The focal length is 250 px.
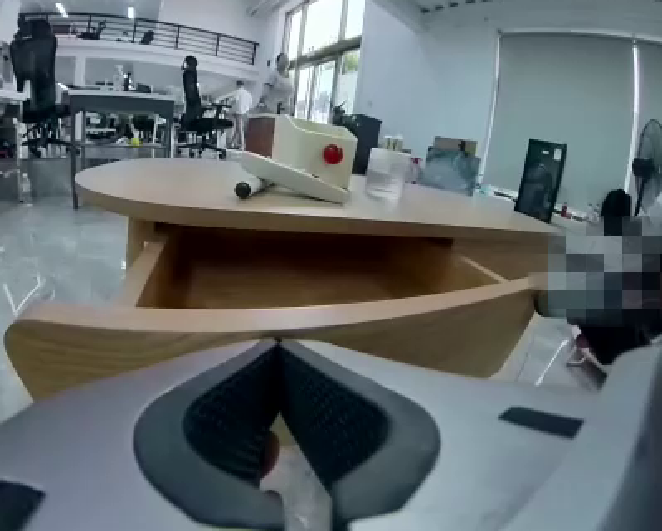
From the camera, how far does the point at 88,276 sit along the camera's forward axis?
63.6cm

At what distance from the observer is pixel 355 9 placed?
3649mm

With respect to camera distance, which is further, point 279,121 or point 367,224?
point 279,121

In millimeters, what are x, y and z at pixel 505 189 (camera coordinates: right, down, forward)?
(2279, -863, 2927)

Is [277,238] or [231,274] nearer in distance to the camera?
[231,274]

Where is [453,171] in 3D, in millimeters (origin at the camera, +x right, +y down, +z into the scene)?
(1450, -1017, 2700)

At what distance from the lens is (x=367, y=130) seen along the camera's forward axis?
3364 millimetres

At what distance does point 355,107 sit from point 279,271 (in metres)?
4.715

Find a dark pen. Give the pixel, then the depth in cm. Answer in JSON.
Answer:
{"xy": [243, 188], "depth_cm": 21.1}

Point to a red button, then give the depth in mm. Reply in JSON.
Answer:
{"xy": [332, 155], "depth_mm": 346}

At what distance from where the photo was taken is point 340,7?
12.609ft

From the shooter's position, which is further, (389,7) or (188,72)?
(389,7)

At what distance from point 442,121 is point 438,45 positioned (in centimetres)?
115.9

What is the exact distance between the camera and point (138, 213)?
15.7 centimetres

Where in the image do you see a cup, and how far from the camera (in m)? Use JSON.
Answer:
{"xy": [389, 171], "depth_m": 0.372}

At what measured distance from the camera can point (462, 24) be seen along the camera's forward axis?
2.367 metres

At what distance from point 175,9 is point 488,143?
327.22 inches

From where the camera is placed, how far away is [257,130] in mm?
1836

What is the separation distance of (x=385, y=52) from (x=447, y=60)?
3.752 ft

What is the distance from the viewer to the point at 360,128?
3.286 m
